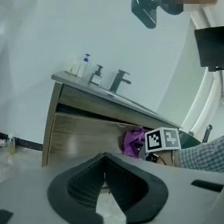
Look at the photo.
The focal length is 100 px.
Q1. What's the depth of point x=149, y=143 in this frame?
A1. 0.293m

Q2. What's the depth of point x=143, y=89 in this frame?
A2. 0.972m

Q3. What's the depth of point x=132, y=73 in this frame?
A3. 0.839m

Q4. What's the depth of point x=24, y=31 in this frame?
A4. 0.374m

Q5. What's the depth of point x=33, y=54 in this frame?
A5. 0.470m

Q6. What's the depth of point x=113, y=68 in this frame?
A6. 0.749m

